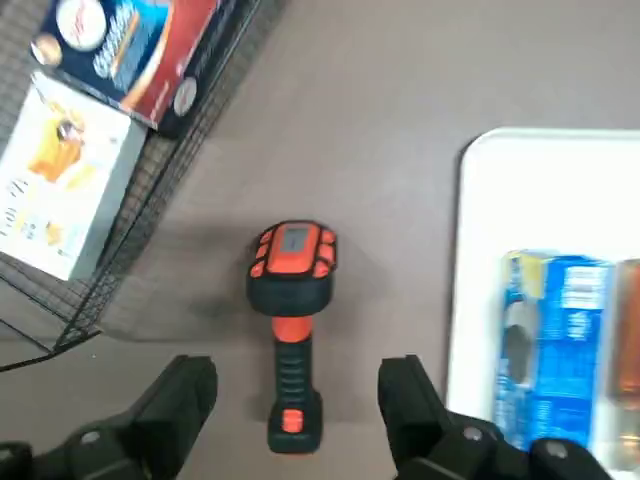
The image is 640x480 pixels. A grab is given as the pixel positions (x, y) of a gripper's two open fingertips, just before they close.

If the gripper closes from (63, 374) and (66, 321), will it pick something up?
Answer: No

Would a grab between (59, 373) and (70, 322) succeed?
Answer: No

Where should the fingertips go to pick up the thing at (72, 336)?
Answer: [[62, 309], [101, 350]]

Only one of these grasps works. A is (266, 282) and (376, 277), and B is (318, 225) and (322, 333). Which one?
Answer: B

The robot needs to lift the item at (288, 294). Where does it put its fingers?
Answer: [[237, 273], [344, 291]]

